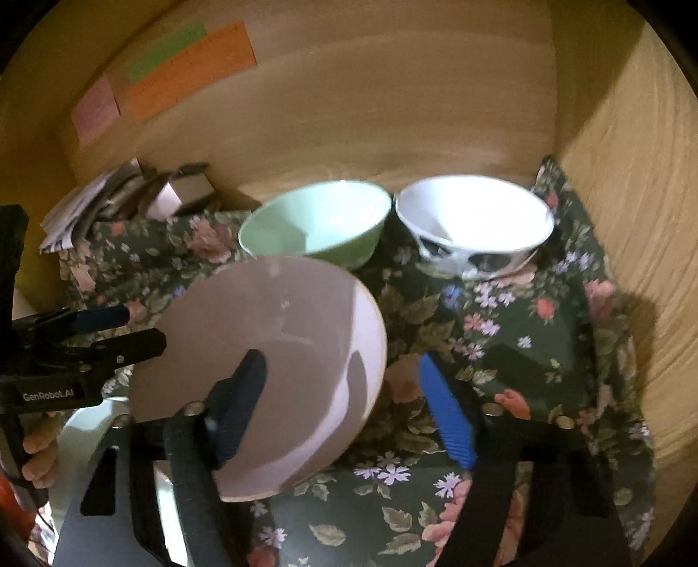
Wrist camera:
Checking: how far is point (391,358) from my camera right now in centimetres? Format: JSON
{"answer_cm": 17.5}
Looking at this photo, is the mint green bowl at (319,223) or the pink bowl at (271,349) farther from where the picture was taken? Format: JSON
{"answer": "mint green bowl"}
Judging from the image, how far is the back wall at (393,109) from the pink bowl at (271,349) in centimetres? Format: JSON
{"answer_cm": 25.1}
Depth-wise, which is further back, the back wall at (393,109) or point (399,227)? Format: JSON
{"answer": "point (399,227)"}
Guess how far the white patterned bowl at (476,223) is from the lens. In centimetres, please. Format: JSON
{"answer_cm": 25.1}
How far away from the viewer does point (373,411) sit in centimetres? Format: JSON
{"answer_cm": 15.1}
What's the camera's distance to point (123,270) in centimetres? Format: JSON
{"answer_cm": 27.2}
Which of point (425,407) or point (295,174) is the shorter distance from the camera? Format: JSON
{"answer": "point (425,407)"}
